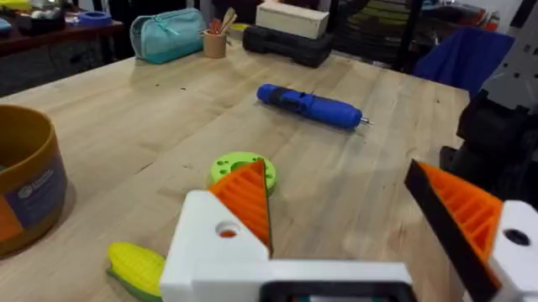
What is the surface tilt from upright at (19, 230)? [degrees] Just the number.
6
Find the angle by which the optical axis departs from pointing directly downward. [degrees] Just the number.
55
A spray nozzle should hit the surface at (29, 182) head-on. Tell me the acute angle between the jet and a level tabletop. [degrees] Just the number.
5
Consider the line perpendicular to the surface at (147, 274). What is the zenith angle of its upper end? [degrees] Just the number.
24
